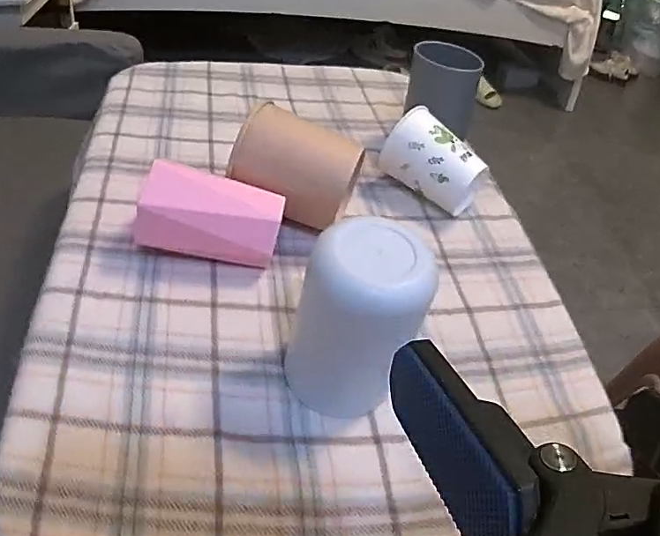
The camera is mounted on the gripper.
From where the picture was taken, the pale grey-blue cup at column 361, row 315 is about 26 cm away.
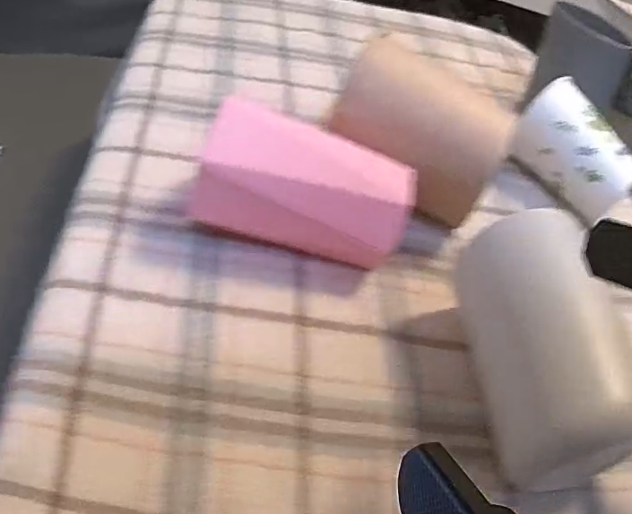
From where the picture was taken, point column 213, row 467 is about 20 cm away.
